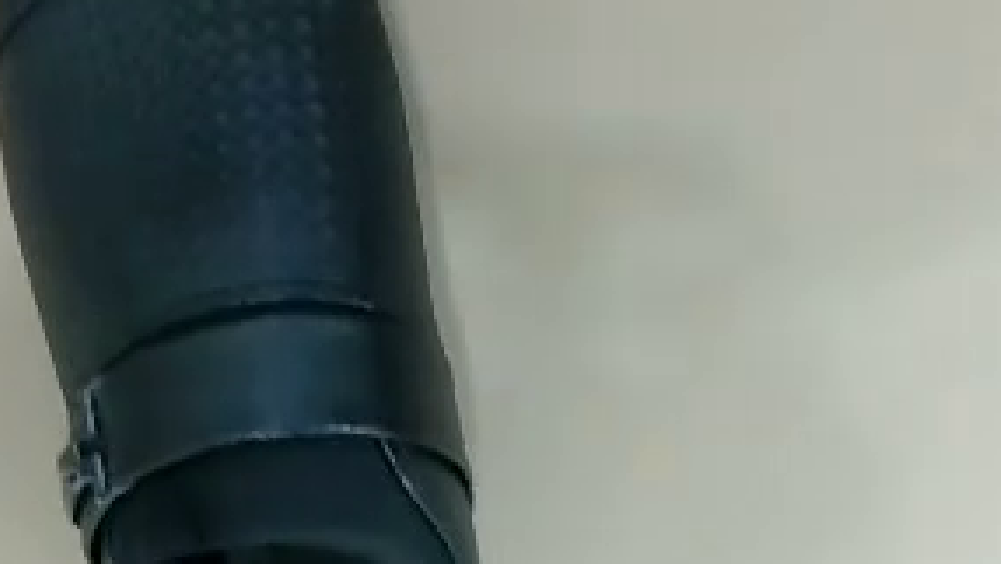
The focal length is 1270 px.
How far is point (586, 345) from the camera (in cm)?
30.4
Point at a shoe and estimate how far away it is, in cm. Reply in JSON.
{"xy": [218, 194], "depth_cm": 22.1}
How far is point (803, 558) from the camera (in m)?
0.327
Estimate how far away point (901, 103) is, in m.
0.284
